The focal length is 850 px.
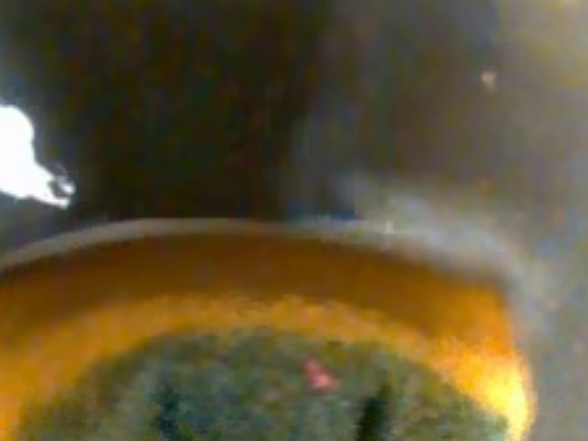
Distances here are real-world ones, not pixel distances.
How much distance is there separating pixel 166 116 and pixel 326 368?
1.22 inches

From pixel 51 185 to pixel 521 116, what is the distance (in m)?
0.05

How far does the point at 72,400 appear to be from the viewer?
8.5cm

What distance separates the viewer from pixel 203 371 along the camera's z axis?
83 millimetres

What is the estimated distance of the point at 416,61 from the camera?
0.09m

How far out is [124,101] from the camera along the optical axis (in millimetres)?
89

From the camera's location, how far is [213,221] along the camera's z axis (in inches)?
3.65

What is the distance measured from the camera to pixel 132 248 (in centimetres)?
9.0

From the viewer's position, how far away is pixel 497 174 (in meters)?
0.10

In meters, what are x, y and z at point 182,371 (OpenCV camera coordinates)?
(-0.011, 0.015, 0.083)

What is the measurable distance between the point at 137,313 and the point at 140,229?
1.2 cm

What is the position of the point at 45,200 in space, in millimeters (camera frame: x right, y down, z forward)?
(-27, -2, 90)

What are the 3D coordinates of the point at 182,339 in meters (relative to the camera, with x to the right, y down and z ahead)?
(-0.011, 0.012, 0.082)

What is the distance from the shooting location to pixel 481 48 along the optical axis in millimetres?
94

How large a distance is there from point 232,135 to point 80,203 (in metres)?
0.02

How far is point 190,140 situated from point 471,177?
0.103 feet

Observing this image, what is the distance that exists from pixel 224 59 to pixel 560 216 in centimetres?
4.2

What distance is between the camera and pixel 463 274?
98mm
